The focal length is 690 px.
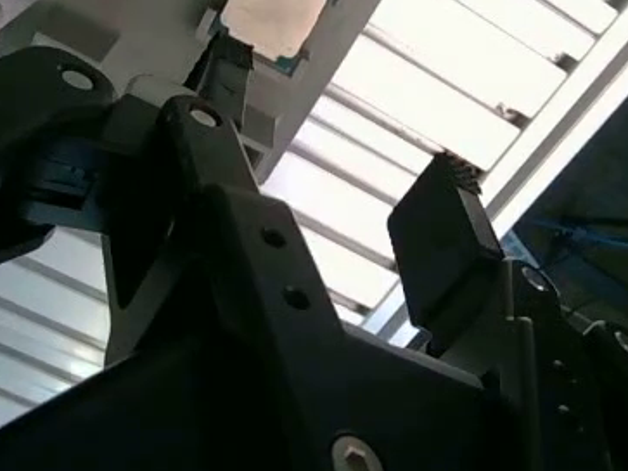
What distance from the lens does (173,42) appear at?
0.347 m

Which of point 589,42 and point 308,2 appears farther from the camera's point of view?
point 589,42

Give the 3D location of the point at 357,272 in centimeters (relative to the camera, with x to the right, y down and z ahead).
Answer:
(2.7, 2.3, 44.2)

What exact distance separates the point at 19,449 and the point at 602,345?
9.1 centimetres

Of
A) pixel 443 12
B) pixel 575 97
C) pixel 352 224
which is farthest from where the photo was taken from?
pixel 352 224

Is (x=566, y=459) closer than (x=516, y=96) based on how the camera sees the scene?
Yes

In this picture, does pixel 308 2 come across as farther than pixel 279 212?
Yes

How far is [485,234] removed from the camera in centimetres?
13.6

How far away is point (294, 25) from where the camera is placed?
0.329 meters

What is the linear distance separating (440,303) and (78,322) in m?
0.377

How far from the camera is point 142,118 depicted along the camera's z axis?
0.375ft

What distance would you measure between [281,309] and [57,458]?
28 millimetres

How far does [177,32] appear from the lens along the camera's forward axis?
34.4 cm

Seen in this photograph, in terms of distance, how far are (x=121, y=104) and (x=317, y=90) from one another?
0.259 metres

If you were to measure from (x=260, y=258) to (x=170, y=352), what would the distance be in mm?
15

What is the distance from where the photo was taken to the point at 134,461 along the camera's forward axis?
0.067 m

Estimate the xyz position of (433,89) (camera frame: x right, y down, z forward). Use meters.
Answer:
(0.065, -0.081, 0.373)

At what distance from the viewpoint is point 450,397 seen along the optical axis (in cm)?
9.1

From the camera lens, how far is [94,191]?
0.355 ft

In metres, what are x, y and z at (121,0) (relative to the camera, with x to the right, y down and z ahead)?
(-0.098, -0.119, 0.335)

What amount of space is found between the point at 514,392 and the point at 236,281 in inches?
1.55

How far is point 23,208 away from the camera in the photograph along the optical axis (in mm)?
104

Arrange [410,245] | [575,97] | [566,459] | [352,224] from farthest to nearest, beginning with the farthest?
[352,224] > [575,97] > [410,245] > [566,459]
